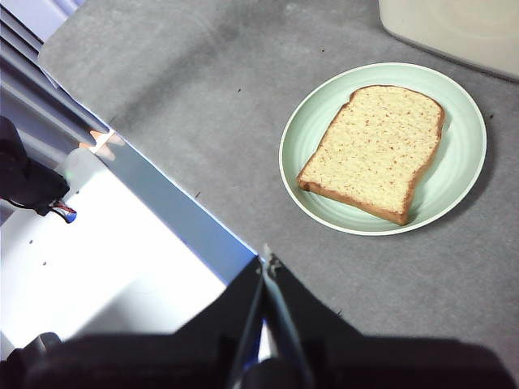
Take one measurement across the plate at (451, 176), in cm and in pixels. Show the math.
True size ≈ 19.5 cm
Edge pixels: (280, 148), (485, 148)
Size in pixels = 485 - 280 = 205 px
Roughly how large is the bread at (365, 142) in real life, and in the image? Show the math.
True size ≈ 11.0 cm
Edge pixels: (328, 127), (427, 167)
Size in pixels = √((427 - 328)² + (167 - 127)²) = 107 px
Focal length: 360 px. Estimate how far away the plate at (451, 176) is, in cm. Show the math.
Distance = focal length × true size / size in pixels = 360 × 19.5 / 205 = 34.2 cm
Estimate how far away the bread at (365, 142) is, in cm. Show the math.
Distance = focal length × true size / size in pixels = 360 × 11.0 / 107 = 37.0 cm
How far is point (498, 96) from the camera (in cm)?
37.0
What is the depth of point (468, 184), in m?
0.324
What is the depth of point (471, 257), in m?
0.320
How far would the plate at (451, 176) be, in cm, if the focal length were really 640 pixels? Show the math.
Distance = focal length × true size / size in pixels = 640 × 19.5 / 205 = 60.9 cm
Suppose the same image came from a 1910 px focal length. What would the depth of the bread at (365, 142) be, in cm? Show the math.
Distance = focal length × true size / size in pixels = 1910 × 11.0 / 107 = 196.4 cm
